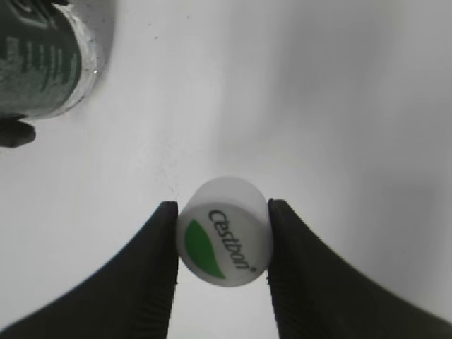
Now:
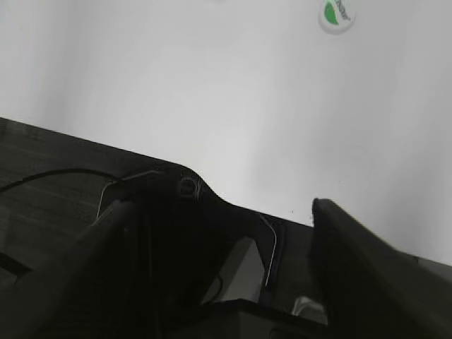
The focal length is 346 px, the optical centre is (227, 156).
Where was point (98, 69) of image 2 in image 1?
out of view
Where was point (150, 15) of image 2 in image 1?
out of view
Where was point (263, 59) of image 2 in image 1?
[138, 177]
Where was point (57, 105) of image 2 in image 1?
out of view
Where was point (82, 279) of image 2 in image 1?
on the gripper
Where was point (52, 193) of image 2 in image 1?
out of view
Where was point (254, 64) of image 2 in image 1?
[123, 185]
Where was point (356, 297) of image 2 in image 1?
on the gripper
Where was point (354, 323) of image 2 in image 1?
on the gripper
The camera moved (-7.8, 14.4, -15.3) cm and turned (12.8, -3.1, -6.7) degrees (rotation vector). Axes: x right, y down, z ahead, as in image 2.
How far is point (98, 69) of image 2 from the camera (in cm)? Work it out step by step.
In image 1: out of view, so can't triangulate
Depth ~ 37.8 cm
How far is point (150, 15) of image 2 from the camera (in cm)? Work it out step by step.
In image 1: out of view, so can't triangulate
Depth ~ 36.5 cm
